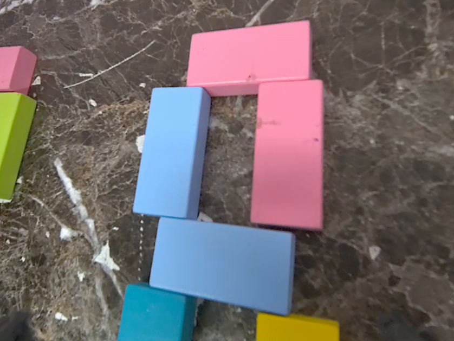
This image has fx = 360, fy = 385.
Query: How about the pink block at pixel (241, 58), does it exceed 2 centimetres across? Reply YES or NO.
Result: YES
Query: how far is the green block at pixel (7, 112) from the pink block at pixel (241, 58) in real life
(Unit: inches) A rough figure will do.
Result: Looks like 6 inches.
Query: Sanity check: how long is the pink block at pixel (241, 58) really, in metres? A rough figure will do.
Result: I'd put the pink block at pixel (241, 58) at 0.06 metres.
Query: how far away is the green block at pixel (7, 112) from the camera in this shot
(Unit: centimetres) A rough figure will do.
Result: I'd say 22 centimetres.
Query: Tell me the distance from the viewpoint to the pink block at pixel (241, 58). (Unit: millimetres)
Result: About 179 millimetres from the camera.
